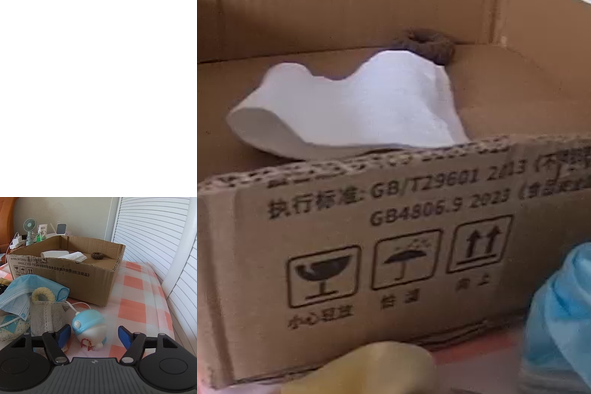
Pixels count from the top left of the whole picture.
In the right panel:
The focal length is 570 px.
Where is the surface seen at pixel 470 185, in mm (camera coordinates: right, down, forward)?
(20, -3, 149)

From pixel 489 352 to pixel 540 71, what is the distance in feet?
0.789

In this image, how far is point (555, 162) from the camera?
15.8 cm

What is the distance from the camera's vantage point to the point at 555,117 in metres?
0.306

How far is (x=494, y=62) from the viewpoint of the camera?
378 mm

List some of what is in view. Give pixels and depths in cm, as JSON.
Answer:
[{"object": "white cloth", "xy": [356, 117], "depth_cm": 24.8}, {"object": "cardboard box", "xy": [469, 253], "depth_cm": 16.5}]

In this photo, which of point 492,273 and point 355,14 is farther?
point 355,14

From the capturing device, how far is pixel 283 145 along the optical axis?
8.85 inches

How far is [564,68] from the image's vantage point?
0.354 meters

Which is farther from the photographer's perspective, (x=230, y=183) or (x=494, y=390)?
(x=494, y=390)

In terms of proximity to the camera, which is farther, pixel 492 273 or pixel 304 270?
pixel 492 273

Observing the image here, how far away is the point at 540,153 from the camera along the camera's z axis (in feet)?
0.504

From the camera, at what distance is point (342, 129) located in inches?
9.35

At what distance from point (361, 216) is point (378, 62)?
0.171 meters

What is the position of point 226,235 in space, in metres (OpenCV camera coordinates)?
(-0.039, 0.008, 0.127)

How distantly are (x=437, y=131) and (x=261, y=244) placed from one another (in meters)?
0.128

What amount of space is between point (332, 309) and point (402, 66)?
0.165 metres

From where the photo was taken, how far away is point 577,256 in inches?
6.03
